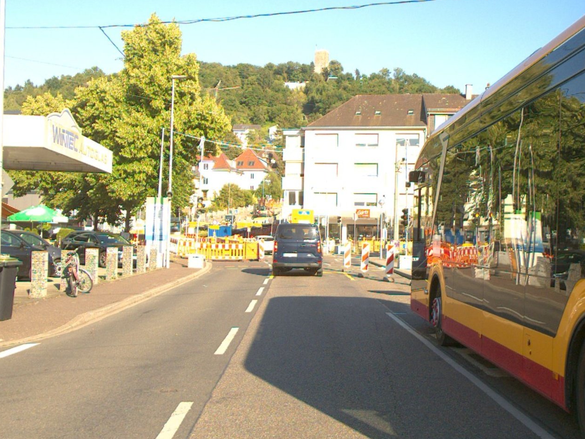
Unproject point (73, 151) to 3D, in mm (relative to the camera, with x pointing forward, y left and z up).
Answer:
(23250, 6714, 1988)

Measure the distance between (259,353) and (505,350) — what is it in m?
3.57

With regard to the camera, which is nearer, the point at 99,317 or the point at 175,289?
the point at 99,317

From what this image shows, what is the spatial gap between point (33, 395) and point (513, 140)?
17.3ft

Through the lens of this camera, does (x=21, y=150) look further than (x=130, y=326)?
Yes

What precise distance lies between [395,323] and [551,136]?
735 cm

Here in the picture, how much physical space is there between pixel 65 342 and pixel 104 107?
3428 cm

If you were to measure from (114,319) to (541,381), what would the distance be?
9803mm

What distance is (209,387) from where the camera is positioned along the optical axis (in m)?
7.63

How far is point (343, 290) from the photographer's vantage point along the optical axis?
21700mm

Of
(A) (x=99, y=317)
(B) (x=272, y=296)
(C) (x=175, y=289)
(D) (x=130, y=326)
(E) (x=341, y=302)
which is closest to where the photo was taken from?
(D) (x=130, y=326)

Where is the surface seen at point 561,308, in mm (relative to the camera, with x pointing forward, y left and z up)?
(6083, -2188, -691)

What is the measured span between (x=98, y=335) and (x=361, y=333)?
4258mm

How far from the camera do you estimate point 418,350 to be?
10305mm

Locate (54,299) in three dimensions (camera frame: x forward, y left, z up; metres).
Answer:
(17.12, 5.41, -1.73)

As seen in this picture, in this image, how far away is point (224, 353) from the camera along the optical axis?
32.2ft

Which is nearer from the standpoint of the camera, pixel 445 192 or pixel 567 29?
pixel 567 29

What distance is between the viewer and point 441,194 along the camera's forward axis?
36.7ft

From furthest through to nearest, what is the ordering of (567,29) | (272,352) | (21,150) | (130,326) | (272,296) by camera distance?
(21,150) → (272,296) → (130,326) → (272,352) → (567,29)

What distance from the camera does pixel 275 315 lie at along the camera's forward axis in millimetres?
14783

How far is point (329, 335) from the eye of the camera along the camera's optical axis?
38.4ft

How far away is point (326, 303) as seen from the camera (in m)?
17.6

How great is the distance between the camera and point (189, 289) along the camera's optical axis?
2236 centimetres
